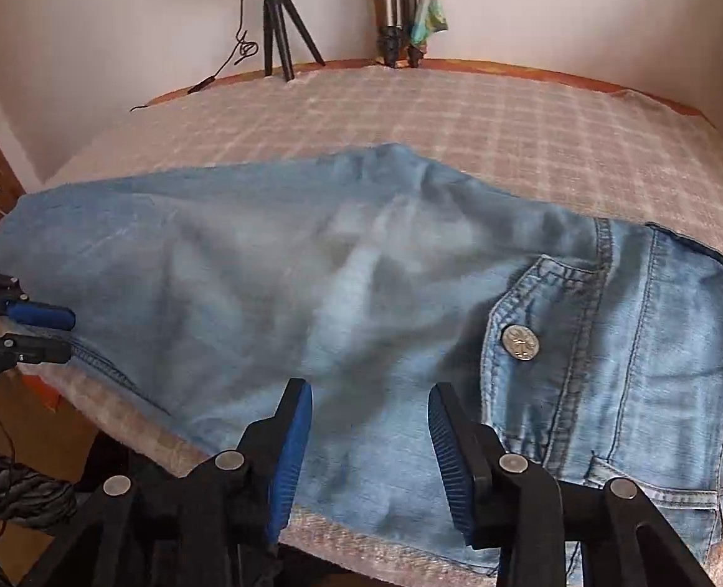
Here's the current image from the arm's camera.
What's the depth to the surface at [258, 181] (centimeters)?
32.4 centimeters

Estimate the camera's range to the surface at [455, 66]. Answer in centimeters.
50.6 centimeters

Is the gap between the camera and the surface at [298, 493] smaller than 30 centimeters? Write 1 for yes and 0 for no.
1

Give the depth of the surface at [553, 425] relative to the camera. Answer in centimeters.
14.8 centimeters

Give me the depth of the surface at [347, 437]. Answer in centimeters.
16.9 centimeters

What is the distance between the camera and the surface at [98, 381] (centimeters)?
21.4 centimeters

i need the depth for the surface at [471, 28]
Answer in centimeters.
48.3 centimeters

